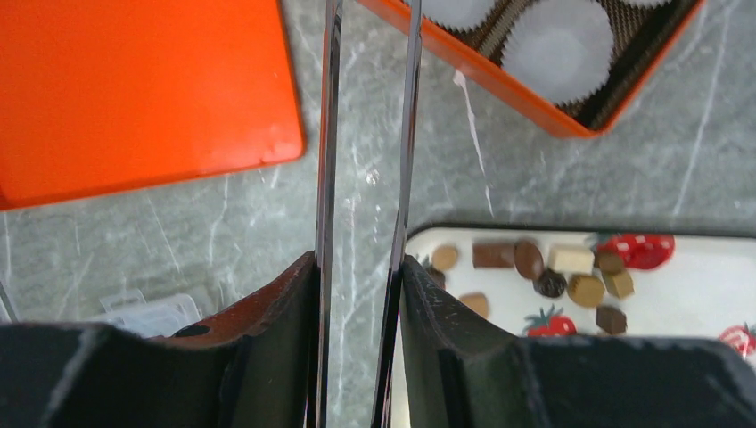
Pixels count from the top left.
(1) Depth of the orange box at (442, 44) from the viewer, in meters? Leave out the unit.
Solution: 0.287
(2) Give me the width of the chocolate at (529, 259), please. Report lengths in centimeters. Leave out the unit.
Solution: 2.5
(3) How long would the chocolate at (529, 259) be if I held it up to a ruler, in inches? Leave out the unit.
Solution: 1.4
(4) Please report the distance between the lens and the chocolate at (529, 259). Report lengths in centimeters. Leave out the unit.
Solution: 34.2
